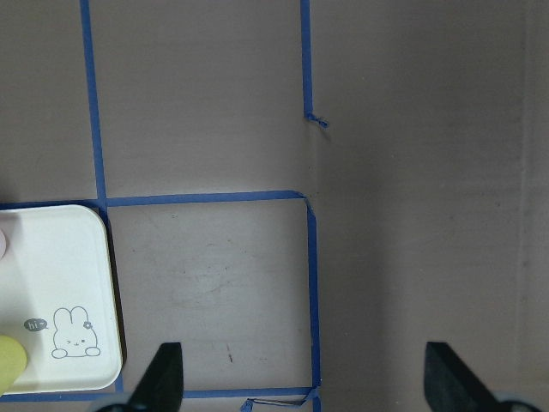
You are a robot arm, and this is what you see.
### How far is the spot at pixel column 373, row 292 from me, looking through this camera?
0.46 m

### Depth reading at the spot at pixel column 485, row 83?
0.43 m

### Report the point-to-point distance between the spot at pixel column 373, row 292 and the spot at pixel column 284, row 161.
0.18 m

### Let me check the distance from the spot at pixel column 358, row 148 to the spot at pixel column 485, row 83.
0.15 m

### What's the z-distance of the spot at pixel column 280, row 190 from the camera?
0.45 m

### What is the depth value of the spot at pixel column 159, row 294?
0.47 m

### The spot at pixel column 358, row 148 is how far from the camera?
0.44 m

